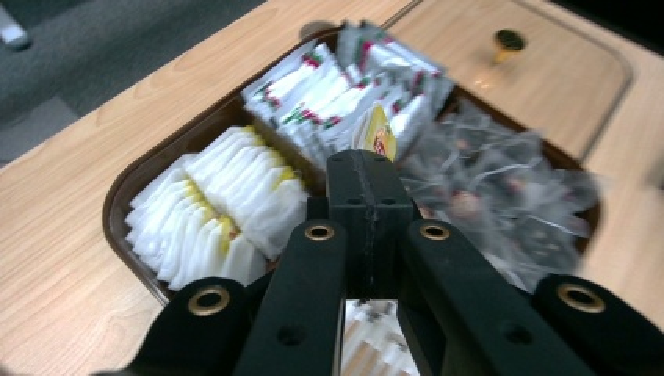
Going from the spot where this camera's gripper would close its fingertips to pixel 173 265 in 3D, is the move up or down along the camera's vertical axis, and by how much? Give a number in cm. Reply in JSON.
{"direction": "down", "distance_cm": 4.2}

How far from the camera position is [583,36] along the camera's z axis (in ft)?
1.305

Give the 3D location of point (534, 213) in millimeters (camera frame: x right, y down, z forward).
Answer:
(132, 17, 218)

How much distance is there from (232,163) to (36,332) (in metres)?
0.172

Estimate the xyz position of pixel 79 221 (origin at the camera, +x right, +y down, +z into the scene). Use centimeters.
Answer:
(-19.6, 2.7, 26.2)

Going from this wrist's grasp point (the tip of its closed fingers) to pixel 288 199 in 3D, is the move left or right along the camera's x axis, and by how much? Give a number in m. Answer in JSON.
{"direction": "left", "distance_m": 0.041}

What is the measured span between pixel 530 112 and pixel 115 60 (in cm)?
136.1

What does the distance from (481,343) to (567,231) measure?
20.6cm

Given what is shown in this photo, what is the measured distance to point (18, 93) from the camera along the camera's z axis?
111.1 centimetres

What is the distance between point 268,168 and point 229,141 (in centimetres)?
3.7

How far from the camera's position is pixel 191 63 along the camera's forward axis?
1.130 feet

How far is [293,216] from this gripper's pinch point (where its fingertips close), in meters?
0.138

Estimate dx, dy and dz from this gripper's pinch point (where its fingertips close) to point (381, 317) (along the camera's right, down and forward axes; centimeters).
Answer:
(1.9, 6.9, 8.3)

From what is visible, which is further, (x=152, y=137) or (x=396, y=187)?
(x=152, y=137)

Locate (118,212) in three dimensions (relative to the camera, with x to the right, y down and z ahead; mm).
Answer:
(-134, 16, 213)

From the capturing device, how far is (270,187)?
0.801 ft

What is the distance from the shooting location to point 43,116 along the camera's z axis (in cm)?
107.8

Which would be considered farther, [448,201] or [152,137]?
[152,137]

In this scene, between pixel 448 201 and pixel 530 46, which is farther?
pixel 530 46

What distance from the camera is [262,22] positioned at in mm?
378

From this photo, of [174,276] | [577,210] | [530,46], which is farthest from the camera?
[530,46]

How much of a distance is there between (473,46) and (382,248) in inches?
14.52

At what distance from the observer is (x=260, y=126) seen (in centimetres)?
25.9

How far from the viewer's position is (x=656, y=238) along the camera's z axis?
285 mm

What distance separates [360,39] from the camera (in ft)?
0.885

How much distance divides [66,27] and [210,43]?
1328mm

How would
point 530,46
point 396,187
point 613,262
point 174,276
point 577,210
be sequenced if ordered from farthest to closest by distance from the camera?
point 530,46 > point 613,262 > point 577,210 > point 174,276 > point 396,187
